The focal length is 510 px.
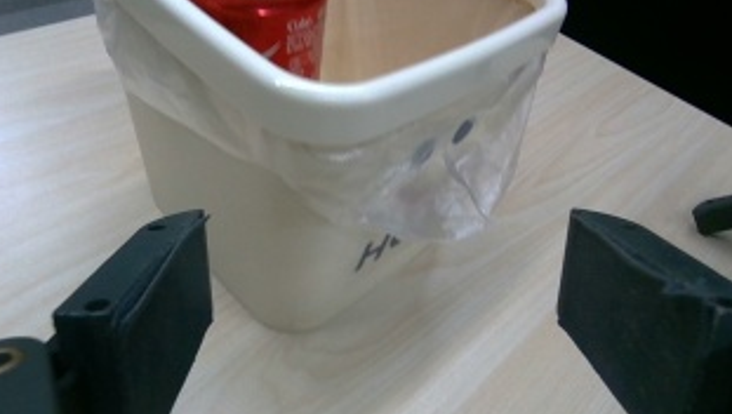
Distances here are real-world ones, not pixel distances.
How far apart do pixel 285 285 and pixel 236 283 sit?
0.039 m

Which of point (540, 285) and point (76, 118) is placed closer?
point (540, 285)

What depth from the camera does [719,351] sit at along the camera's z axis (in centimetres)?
6.6

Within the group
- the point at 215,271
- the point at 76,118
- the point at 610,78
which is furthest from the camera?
the point at 610,78

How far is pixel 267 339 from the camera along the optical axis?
0.249 meters

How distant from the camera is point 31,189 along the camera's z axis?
0.284 meters

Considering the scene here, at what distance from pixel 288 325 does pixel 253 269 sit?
3.9 centimetres

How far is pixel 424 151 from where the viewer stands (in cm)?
19.0

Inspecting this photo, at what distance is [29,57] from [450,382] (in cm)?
36.4

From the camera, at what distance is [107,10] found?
0.623ft

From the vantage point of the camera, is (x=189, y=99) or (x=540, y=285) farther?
(x=540, y=285)

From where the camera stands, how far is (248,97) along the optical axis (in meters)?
0.146

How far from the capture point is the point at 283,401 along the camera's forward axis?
0.757 ft

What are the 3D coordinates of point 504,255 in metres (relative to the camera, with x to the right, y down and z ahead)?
(0.084, 0.029, 0.315)

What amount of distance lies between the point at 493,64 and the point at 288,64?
0.074 m

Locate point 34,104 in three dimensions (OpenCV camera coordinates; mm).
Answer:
(-220, -68, 329)

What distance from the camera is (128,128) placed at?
0.330 meters

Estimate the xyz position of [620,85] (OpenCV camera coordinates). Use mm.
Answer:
(233, -111, 475)

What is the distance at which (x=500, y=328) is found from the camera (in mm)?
279

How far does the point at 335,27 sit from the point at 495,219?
6.26 inches

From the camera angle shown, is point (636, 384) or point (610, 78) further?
point (610, 78)

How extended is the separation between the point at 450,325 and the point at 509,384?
0.040 meters

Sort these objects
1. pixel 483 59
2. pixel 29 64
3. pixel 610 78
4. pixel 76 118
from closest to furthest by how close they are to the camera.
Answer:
pixel 483 59
pixel 76 118
pixel 29 64
pixel 610 78
